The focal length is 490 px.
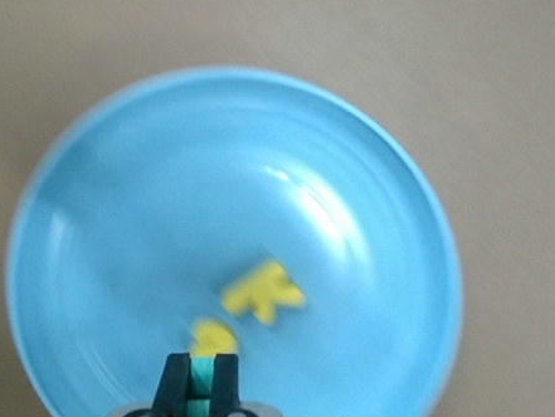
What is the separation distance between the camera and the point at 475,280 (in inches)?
9.39

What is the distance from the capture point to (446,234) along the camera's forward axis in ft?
0.694

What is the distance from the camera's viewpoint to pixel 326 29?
22.2cm

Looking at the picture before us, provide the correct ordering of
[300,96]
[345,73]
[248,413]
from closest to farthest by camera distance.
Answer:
[248,413], [300,96], [345,73]

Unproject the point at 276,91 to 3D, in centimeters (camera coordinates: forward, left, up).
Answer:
(20.5, 0.1, 4.9)

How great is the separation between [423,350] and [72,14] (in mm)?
222

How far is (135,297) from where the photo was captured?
23.0 centimetres

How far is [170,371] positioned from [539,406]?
19.3 cm

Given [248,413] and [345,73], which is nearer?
[248,413]

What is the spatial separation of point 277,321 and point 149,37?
14.7cm

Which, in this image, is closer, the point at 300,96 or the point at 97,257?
the point at 300,96

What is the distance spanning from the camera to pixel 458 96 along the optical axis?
0.746 feet

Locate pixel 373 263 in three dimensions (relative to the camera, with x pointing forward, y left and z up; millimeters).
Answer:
(229, -43, -25)

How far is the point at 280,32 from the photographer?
22.2cm

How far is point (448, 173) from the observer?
0.760 feet

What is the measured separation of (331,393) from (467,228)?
10.0 cm

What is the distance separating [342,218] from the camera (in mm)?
227
